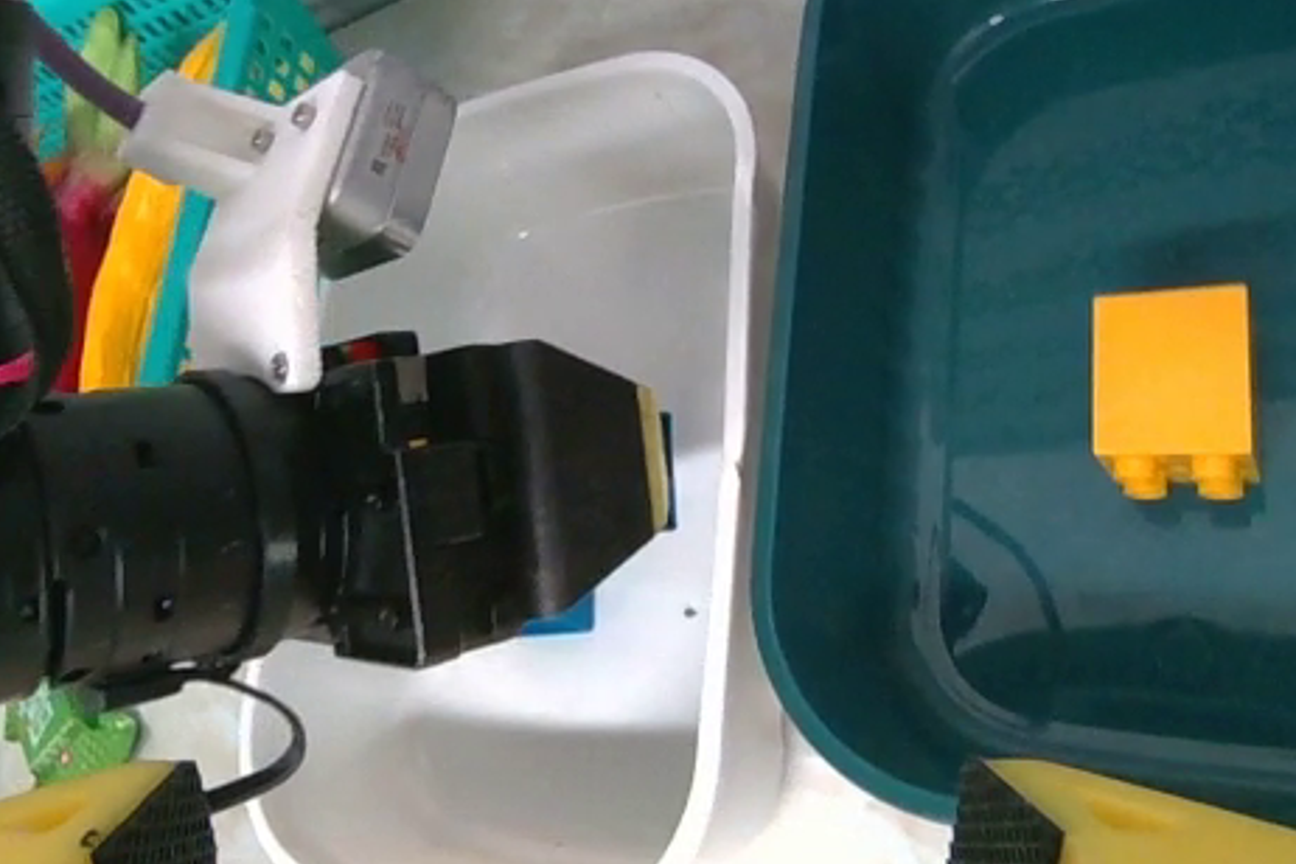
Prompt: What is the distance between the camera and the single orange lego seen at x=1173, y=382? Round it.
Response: 10 inches.

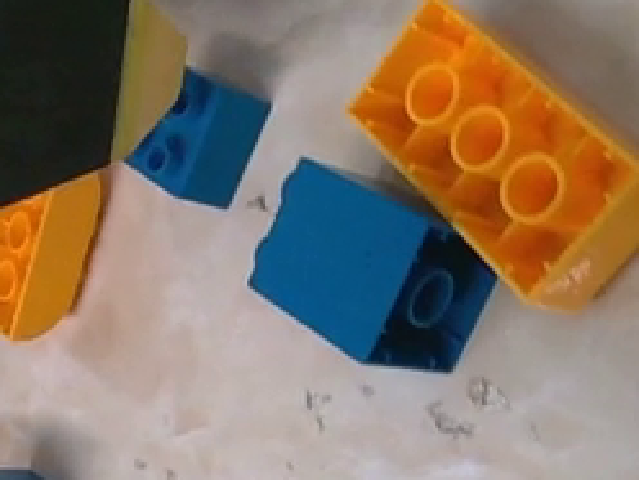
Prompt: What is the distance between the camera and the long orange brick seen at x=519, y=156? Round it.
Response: 8 inches.

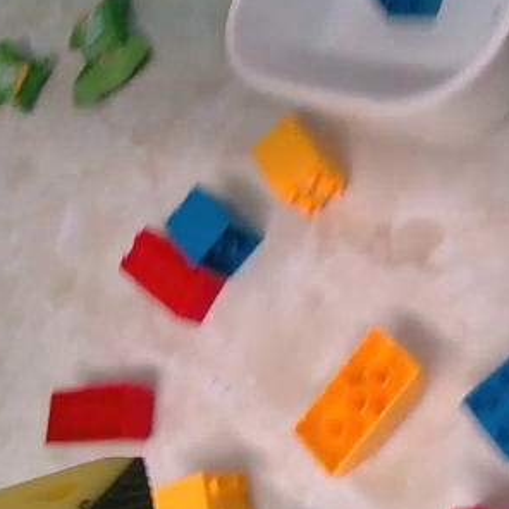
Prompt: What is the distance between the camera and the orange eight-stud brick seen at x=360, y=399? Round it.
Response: 12 inches.

